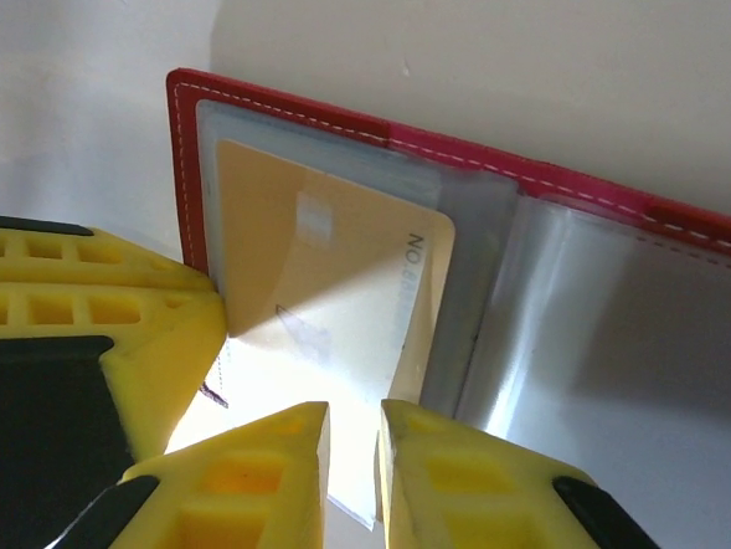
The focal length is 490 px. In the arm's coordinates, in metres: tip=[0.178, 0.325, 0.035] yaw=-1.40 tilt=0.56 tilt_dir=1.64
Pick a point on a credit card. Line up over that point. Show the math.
Credit card: pixel (314, 276)
Going straight down, the gripper lands at: (379, 398)
Offset right in the image ≈ -0.015 m
Offset up in the image ≈ 0.024 m
Image right, in the arm's axes = (cos(yaw), sin(yaw)) = (cos(-1.40), sin(-1.40)) = (0.170, -0.985)
Image up, in the arm's axes = (-sin(yaw), cos(yaw)) = (0.985, 0.170)
Move = offset right · image right + offset up · image up = -0.015 · (0.170, -0.985) + 0.024 · (0.985, 0.170) = (0.021, 0.019) m
New position = tip + move = (0.178, 0.325) + (0.021, 0.019) = (0.199, 0.344) m
Length of the move = √(0.021² + 0.019²) = 0.028 m
Lined up before moving (within 0.02 m)? 0.028 ≥ 0.02, so no
